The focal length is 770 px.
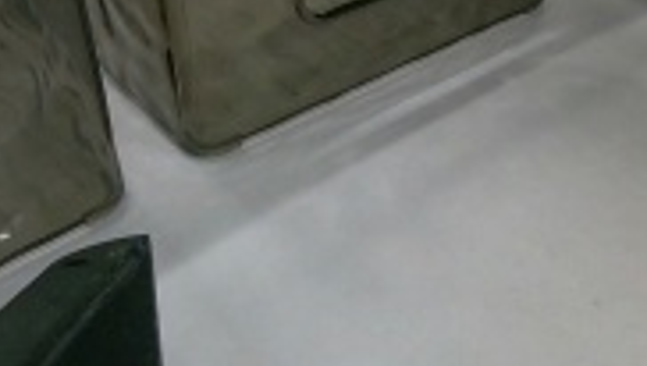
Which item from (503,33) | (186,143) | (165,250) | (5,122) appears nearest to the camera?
(5,122)

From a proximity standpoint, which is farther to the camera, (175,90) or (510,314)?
(175,90)

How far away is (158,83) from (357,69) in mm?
59

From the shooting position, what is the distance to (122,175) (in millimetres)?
212

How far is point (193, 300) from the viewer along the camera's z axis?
7.12 inches

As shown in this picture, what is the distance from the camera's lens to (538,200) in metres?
0.206

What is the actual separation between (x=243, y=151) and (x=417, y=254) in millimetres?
60

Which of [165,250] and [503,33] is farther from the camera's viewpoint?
[503,33]

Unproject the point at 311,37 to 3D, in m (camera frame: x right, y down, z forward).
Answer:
(-0.003, -0.039, 0.212)

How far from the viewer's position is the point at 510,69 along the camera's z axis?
0.829 ft

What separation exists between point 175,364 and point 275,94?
8.2cm

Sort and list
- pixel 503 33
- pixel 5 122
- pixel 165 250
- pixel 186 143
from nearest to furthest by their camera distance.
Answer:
1. pixel 5 122
2. pixel 165 250
3. pixel 186 143
4. pixel 503 33

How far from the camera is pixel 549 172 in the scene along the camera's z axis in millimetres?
215

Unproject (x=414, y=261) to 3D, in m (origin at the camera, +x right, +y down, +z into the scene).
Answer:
(0.023, 0.020, 0.190)

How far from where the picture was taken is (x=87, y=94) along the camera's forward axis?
6.93 inches

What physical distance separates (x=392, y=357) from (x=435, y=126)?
8.5 cm

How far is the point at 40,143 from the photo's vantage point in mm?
174

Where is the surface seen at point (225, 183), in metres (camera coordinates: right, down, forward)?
(-0.026, 0.000, 0.210)

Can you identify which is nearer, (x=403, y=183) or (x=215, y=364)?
(x=215, y=364)

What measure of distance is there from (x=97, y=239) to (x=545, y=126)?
0.132 metres

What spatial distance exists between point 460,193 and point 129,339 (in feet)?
0.441

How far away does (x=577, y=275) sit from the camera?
18.6 cm

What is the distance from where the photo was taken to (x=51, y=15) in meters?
0.160
